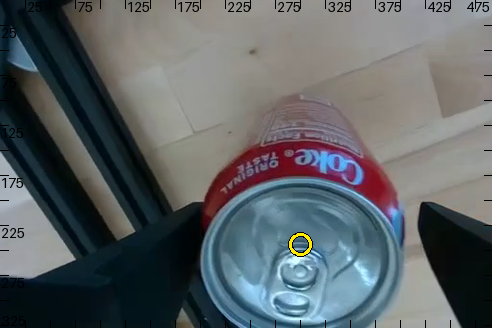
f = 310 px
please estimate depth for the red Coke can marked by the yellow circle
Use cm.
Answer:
8.3 centimetres
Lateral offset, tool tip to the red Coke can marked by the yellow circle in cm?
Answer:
left 0.4 centimetres
